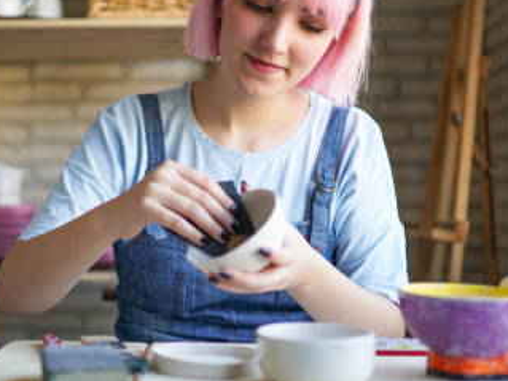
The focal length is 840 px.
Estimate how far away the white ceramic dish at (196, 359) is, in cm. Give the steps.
Endpoints: (150, 359), (256, 362)
Physical span ≈ 10.5 cm
Span in the image = √((256 - 150)² + (362 - 359)²) = 106 px
Depth = focal length × physical span / span in the image = 840 × 10.5 / 106 = 83.2 cm
